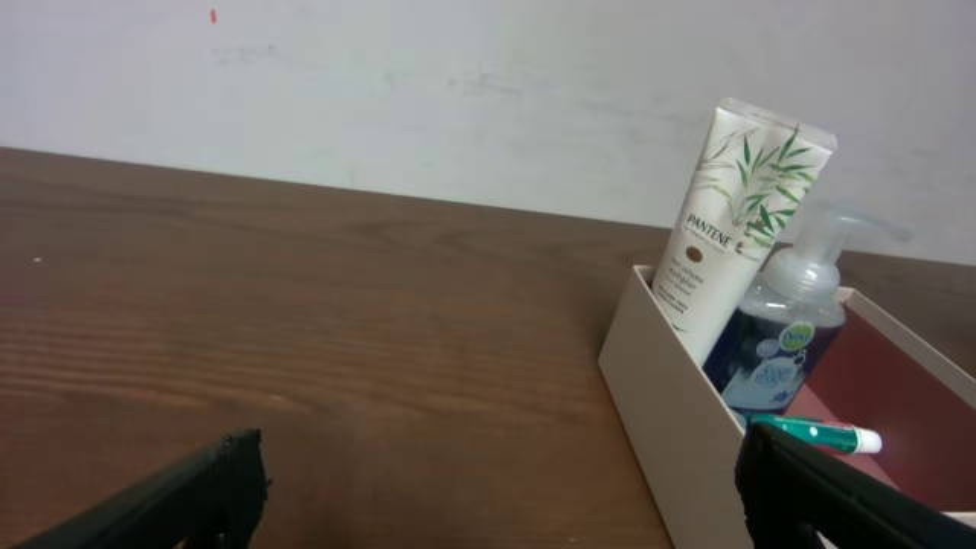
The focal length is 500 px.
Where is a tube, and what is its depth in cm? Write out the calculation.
Pixel: (764, 159)
Edges: (667, 313), (783, 116)
Span in pixels = sqrt((783 - 667)^2 + (313 - 116)^2) = 229 px
Real span: about 12.8 cm
Depth = focal length * real span / span in pixels = 500 * 12.8 / 229 = 27.9 cm
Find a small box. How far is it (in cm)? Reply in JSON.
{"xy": [886, 386], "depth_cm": 34.7}
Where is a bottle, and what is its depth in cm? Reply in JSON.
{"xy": [784, 327], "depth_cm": 31.8}
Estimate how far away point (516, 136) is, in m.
0.580
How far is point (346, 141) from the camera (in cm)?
56.4
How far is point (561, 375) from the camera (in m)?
0.379
